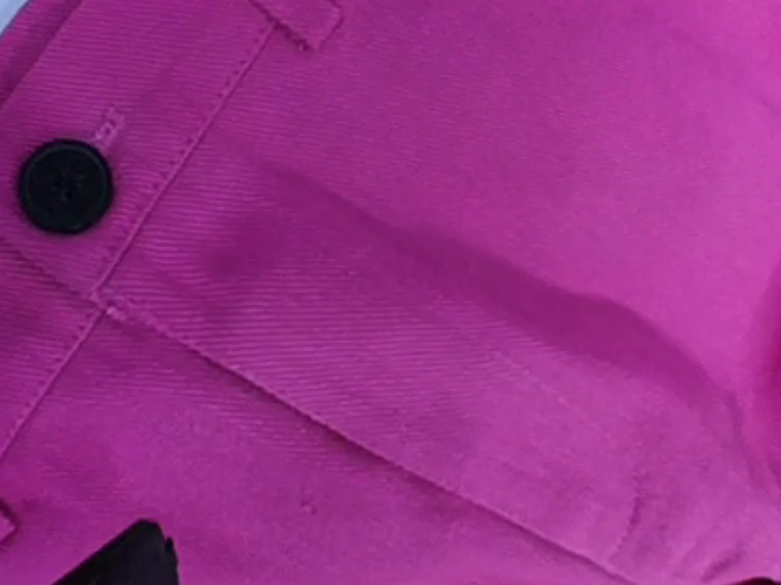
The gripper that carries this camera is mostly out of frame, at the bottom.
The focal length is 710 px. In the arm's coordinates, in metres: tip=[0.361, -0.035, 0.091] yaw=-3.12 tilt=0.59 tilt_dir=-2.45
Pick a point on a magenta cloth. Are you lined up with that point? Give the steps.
Magenta cloth: pixel (527, 260)
Spot straight below the gripper: (341, 416)
Error right in the image: about 0.058 m
Error up in the image: about 0.029 m
Image right, in the arm's axes = (cos(yaw), sin(yaw)) = (cos(-3.12), sin(-3.12)) = (-1.000, -0.022)
Image up, in the arm's axes = (-sin(yaw), cos(yaw)) = (0.022, -1.000)
Move = error right * image right + error up * image up = 0.058 * (-1.000, -0.022) + 0.029 * (0.022, -1.000) = (-0.057, -0.030) m
New position = tip + move = (0.361, -0.035) + (-0.057, -0.030) = (0.304, -0.065) m
Length of the move = sqrt((-0.057)^2 + (-0.030)^2) = 0.064 m
Lined up (within 0.02 m)? 0.064 >= 0.02, so no
